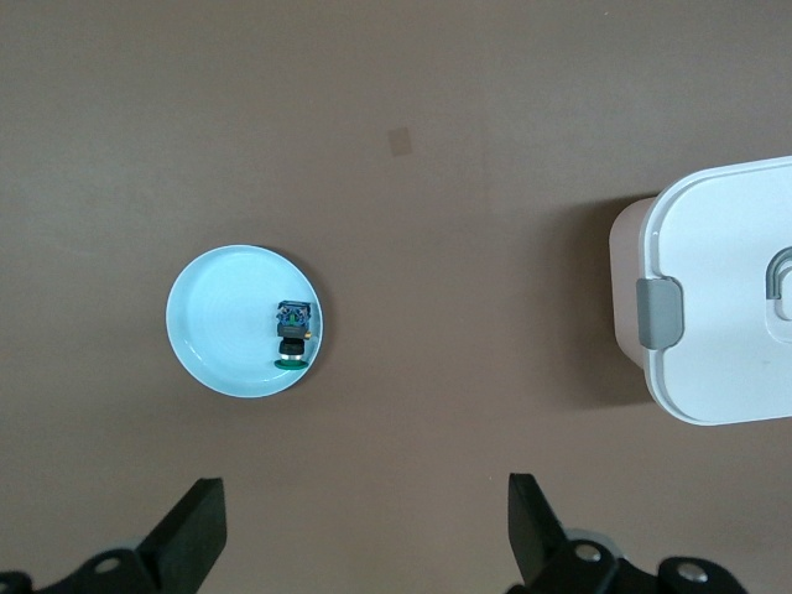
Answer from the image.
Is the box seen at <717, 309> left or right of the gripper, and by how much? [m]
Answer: 0.291 m to the right.
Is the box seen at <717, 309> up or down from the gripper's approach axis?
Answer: Up.
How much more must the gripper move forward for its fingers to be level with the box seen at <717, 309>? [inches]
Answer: ~10.3 in.
